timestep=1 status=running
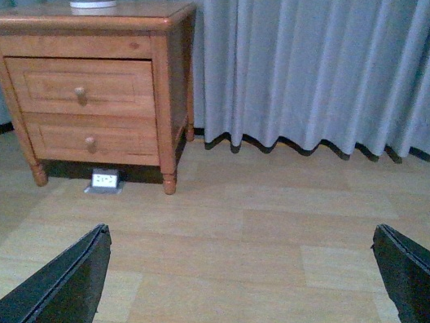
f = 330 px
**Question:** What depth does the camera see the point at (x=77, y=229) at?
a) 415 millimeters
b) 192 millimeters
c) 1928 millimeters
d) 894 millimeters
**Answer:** d)

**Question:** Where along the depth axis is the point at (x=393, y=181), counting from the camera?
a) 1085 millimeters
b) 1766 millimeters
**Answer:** a)

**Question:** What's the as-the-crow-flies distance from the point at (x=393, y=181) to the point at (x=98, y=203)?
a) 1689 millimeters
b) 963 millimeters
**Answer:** b)

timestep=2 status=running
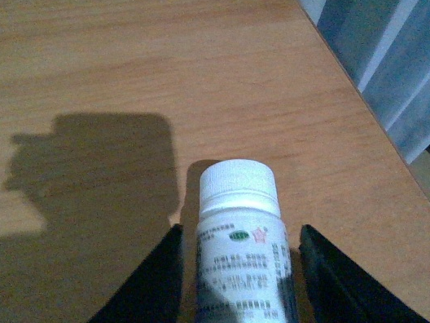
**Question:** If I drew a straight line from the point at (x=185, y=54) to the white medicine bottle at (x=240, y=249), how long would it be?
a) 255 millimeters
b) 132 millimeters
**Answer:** b)

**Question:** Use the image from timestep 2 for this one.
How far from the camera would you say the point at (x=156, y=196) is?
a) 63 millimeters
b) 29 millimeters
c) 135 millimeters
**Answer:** c)

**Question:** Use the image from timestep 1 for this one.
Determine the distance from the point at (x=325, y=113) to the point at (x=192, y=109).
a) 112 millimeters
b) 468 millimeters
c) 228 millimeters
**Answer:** b)

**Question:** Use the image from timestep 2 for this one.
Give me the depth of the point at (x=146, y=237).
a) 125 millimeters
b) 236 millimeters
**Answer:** a)

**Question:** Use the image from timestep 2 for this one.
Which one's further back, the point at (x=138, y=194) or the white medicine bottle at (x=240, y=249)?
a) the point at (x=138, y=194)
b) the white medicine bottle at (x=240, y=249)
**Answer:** a)

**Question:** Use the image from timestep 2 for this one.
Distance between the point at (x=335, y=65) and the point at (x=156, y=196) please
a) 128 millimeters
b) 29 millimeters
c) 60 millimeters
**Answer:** a)

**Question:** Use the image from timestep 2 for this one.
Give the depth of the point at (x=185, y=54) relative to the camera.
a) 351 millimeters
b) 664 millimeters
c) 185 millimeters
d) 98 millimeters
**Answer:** c)

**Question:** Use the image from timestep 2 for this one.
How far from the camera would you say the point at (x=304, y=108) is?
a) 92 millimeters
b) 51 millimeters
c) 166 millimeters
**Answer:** c)

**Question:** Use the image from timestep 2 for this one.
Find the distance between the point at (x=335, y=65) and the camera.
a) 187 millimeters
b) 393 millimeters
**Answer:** a)

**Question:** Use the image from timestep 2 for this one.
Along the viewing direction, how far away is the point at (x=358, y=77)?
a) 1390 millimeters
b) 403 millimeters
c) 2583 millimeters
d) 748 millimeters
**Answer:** b)

